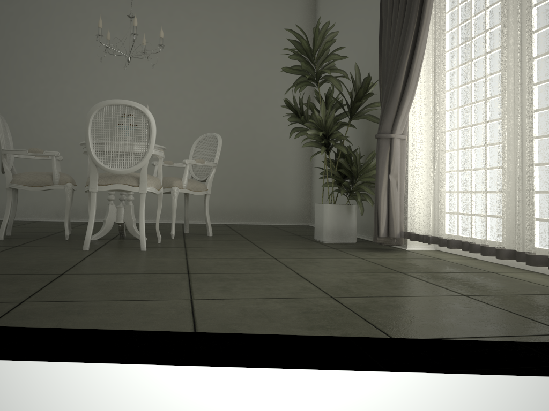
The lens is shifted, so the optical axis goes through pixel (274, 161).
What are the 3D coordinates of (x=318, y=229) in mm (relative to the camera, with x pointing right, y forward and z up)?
(418, 4477, -649)

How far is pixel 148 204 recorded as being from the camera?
21.3 feet

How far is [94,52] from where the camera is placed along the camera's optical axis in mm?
6469

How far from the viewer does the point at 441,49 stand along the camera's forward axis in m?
3.44

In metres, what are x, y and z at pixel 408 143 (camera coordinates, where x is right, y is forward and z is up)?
(1.11, 3.94, 0.15)

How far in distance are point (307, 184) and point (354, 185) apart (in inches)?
98.9

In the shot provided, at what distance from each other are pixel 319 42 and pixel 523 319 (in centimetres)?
320

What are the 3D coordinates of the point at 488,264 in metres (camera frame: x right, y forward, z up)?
(1.43, 3.17, -0.70)

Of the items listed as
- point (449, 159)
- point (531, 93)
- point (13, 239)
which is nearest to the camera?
point (531, 93)

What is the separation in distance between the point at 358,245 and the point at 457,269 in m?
1.31

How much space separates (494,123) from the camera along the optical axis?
2839 millimetres

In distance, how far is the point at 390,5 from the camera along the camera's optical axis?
3891mm

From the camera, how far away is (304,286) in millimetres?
2212

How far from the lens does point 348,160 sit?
4682 mm

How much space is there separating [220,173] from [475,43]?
14.2ft

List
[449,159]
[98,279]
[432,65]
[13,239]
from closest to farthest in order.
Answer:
[98,279], [449,159], [432,65], [13,239]

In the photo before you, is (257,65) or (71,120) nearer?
(71,120)

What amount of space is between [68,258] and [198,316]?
1.61 m

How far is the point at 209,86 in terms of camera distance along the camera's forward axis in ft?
22.1

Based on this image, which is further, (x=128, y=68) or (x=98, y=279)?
(x=128, y=68)

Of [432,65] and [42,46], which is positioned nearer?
[432,65]

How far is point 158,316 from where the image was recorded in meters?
1.61

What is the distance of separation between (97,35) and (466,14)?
2.97m
